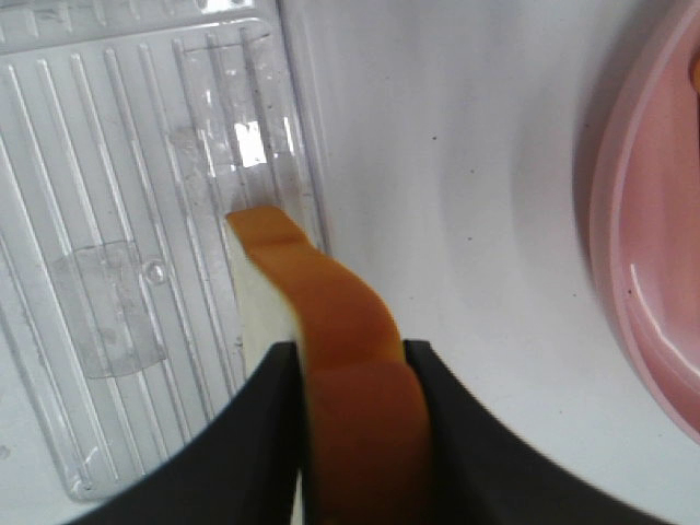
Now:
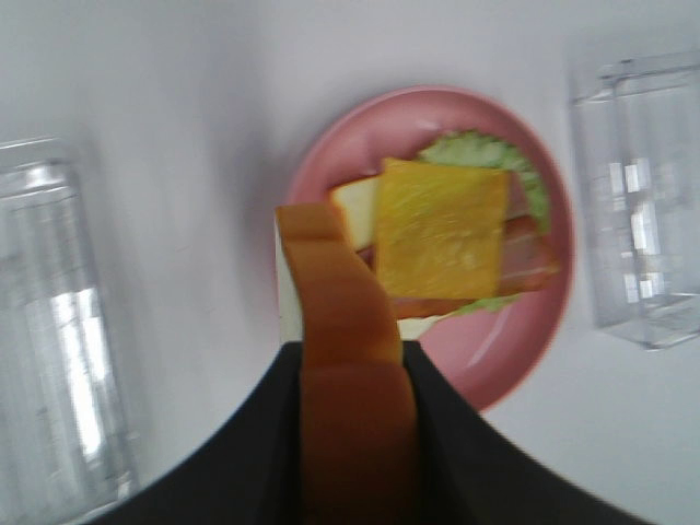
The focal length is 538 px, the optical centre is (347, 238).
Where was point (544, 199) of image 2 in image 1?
out of view
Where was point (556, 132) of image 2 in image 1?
out of view
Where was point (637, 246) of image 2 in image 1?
out of view
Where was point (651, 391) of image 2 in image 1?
out of view
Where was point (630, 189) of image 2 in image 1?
out of view
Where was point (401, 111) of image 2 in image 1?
out of view
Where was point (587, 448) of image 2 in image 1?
out of view
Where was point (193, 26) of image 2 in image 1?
out of view
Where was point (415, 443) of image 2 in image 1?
on the gripper
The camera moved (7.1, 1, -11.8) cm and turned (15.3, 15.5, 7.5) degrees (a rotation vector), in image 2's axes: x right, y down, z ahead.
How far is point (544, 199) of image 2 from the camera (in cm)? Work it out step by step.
Match in image 1: out of view, so can't triangulate
Estimated depth ≈ 36.3 cm
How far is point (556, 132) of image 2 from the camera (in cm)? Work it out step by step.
Match in image 1: out of view, so can't triangulate
Estimated depth ≈ 40.0 cm
